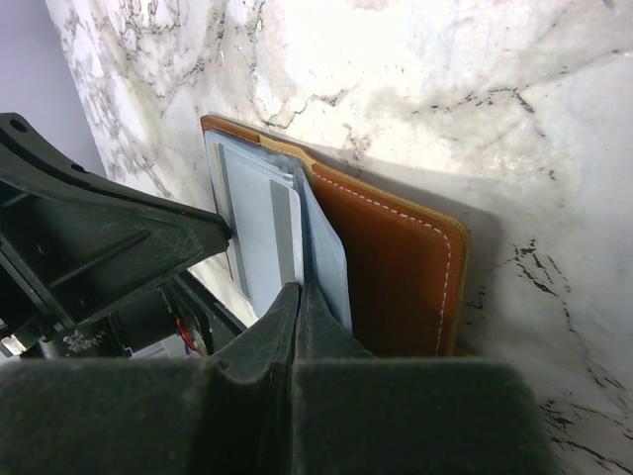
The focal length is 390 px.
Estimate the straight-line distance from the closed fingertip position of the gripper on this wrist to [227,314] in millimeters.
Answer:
212

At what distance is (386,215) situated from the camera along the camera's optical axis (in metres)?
0.11

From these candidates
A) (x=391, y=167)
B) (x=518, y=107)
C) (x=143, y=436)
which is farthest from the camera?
(x=391, y=167)

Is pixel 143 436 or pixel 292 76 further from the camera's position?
pixel 292 76

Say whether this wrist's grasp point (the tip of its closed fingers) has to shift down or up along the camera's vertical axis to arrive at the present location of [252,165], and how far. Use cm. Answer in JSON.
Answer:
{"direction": "up", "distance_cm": 4.8}

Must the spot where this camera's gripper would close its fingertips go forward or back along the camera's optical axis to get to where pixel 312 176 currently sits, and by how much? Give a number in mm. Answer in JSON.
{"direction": "back", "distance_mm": 19}

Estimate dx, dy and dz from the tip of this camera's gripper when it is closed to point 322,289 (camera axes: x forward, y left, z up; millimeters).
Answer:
(-17, -7, 3)

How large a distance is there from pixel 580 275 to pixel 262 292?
136 millimetres

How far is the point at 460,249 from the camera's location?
9.2 centimetres

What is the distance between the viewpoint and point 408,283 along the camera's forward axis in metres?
0.11

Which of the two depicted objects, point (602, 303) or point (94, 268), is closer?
point (602, 303)

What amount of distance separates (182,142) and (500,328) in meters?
0.22

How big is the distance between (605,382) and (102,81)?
1.469 feet

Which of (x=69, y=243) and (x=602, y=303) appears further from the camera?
(x=69, y=243)

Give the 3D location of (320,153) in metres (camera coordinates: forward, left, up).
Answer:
(0.135, -0.001, 0.030)

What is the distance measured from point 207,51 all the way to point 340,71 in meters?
0.09

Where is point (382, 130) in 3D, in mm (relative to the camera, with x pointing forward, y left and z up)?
(108, -18, 31)

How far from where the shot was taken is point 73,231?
176 mm

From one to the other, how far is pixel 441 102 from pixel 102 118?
1.524ft

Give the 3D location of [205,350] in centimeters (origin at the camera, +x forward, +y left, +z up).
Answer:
(39.0, 11.5, -11.2)

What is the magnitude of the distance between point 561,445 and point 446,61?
0.321ft

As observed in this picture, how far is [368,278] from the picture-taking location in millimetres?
124

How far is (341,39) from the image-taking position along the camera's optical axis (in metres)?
0.11

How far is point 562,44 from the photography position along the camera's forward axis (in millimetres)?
67

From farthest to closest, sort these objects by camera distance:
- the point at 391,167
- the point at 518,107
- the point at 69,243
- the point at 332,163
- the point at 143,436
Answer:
the point at 69,243 > the point at 332,163 > the point at 391,167 > the point at 518,107 > the point at 143,436

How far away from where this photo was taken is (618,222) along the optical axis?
0.229 feet

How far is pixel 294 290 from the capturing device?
0.13 meters
